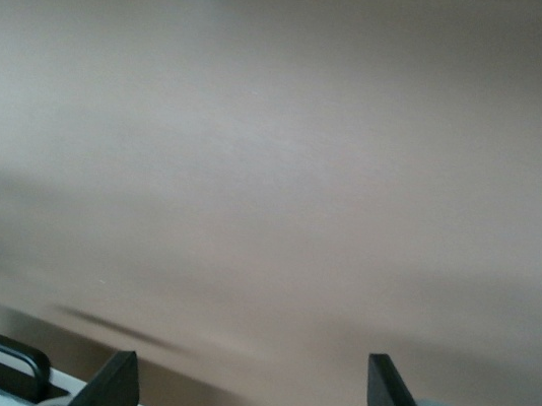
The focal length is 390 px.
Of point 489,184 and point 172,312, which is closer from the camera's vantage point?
point 489,184

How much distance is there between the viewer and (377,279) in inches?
15.10

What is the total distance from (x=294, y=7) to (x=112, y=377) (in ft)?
1.276

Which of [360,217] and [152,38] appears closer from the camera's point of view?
[360,217]

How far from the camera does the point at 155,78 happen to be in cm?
45.6

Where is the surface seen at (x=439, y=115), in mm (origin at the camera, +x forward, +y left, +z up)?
(367, -159, 83)

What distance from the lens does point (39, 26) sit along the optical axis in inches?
19.85

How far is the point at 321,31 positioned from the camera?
40.1 centimetres

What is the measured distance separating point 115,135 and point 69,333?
0.836 ft

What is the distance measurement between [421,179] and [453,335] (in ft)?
0.499

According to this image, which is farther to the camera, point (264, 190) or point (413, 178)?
point (264, 190)

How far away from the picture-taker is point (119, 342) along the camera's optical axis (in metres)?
0.471

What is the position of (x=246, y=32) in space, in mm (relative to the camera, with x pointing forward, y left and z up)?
(424, 26, 180)

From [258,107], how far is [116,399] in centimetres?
33.7

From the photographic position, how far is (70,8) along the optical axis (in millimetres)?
490

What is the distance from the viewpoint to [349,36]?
392 millimetres

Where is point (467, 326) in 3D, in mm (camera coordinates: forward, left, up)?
(359, -186, -116)

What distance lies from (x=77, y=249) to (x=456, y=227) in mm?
433

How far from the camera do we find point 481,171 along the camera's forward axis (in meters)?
0.357

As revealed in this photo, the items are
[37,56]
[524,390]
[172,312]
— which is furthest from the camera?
[37,56]

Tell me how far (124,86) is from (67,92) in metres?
0.082

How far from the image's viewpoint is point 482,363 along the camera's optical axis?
1.165 ft

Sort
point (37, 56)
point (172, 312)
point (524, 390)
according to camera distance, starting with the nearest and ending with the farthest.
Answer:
1. point (524, 390)
2. point (172, 312)
3. point (37, 56)
